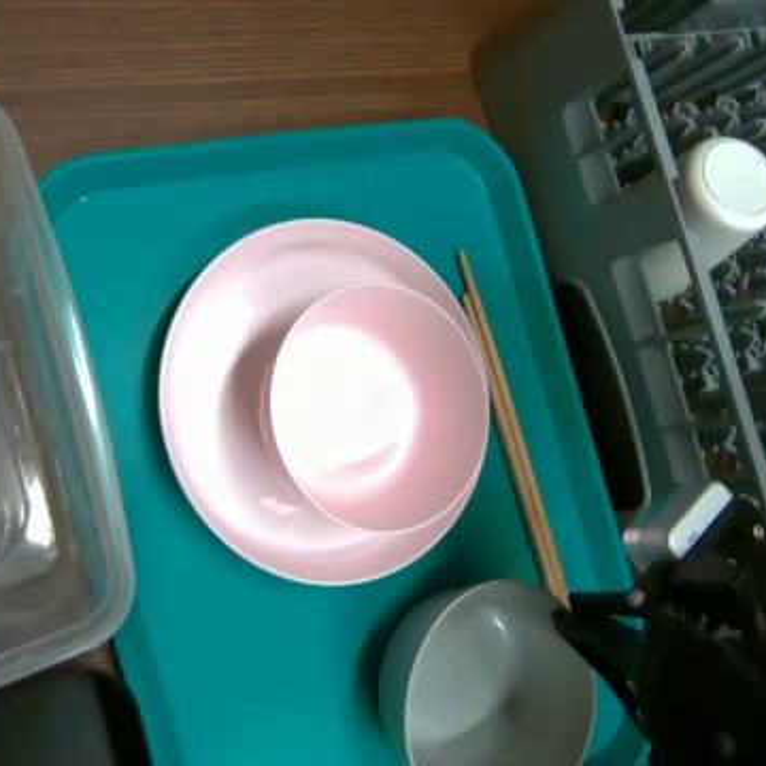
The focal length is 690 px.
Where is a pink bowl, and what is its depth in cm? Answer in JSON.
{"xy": [379, 396], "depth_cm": 37.8}
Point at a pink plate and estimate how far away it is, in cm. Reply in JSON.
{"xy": [313, 256], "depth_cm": 36.5}
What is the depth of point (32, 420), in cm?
30.8
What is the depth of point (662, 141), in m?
0.36
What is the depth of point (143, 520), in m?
0.33
